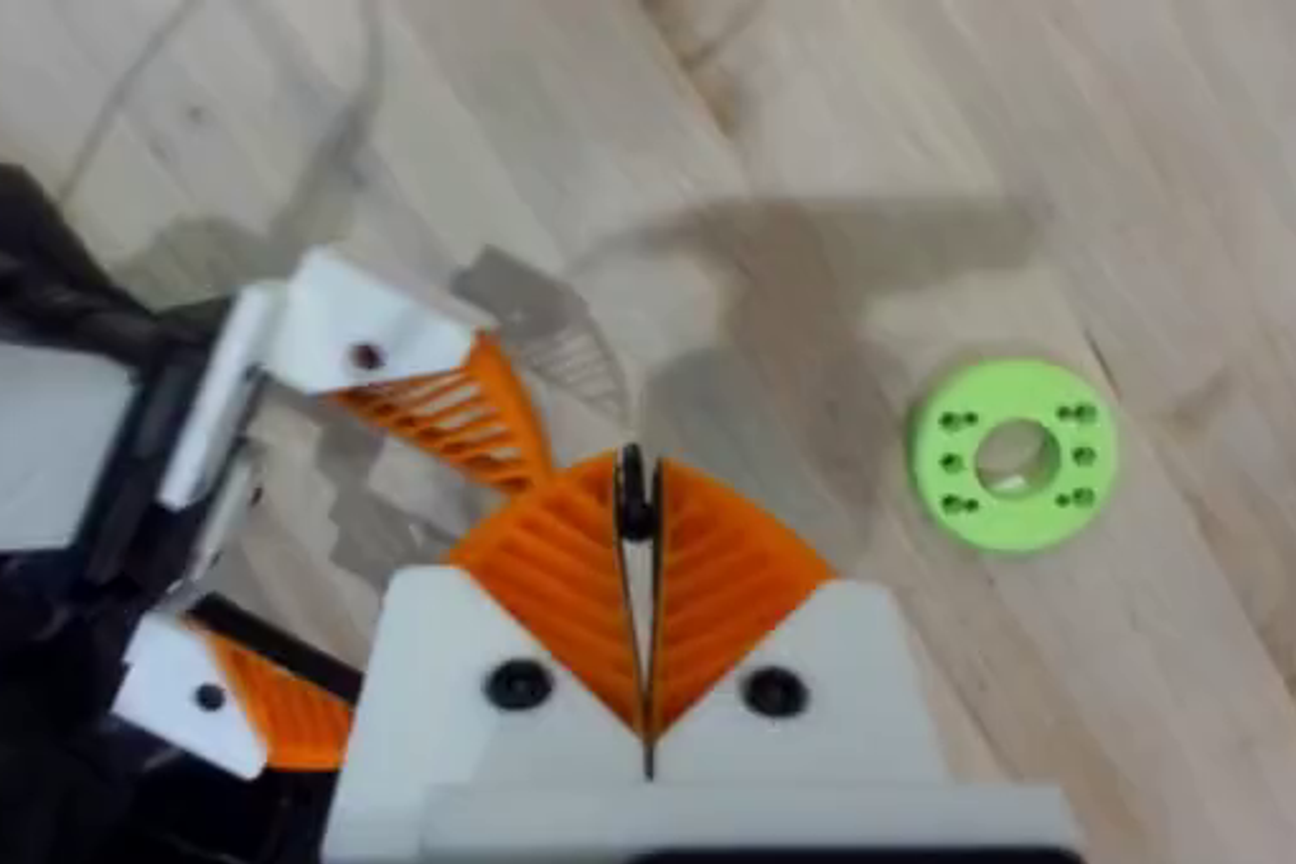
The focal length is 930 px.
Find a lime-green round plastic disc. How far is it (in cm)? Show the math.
Location: (1015, 512)
Edge pixels: (911, 456), (1116, 456)
Size in the image = 1116 - 911 = 205 px
Actual size ≈ 8.9 cm
Distance = focal length · actual size / size in the image = 930 · 8.9 / 205 = 40.4 cm
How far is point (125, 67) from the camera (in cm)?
43.4
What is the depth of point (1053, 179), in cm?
41.0
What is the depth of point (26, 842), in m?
1.222
